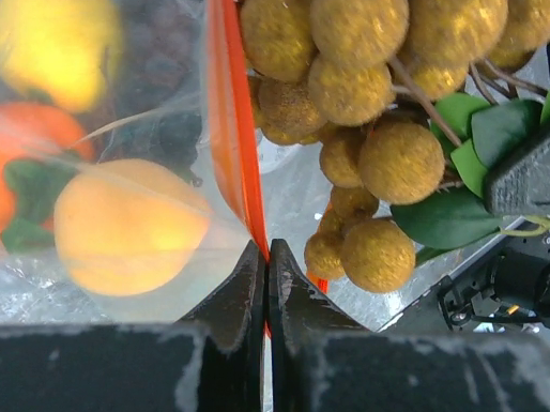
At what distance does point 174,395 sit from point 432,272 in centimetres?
49.1

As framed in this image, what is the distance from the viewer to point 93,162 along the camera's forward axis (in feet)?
0.970

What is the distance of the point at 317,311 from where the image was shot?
3.26 inches

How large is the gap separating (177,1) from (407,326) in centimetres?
40.1

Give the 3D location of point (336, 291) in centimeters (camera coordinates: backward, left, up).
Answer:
(-42.3, -6.2, -8.6)

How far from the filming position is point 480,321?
1.648 ft

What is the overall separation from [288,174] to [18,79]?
22.1 cm

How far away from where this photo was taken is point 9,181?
27.3 cm

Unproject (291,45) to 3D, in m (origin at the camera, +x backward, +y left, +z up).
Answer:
(-0.116, -0.005, 0.045)

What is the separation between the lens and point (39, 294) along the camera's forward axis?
305 millimetres

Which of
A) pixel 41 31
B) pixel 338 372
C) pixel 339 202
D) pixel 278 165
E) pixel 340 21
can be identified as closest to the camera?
pixel 338 372

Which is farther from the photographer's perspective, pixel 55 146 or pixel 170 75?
pixel 170 75

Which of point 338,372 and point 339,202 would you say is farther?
point 339,202

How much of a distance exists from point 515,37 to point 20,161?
289mm

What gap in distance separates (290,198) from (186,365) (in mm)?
356

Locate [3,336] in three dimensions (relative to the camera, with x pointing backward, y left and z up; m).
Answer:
(-0.033, 0.022, -0.010)

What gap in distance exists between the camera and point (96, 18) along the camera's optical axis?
0.970 ft

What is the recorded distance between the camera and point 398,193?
138mm

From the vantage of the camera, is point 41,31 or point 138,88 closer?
point 41,31

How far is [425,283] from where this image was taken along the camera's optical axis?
47.6 cm

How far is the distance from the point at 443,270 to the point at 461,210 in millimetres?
368

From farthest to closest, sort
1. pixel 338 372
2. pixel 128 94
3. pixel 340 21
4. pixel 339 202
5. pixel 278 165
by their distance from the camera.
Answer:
1. pixel 278 165
2. pixel 128 94
3. pixel 339 202
4. pixel 340 21
5. pixel 338 372

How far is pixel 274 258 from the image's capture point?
0.119 meters
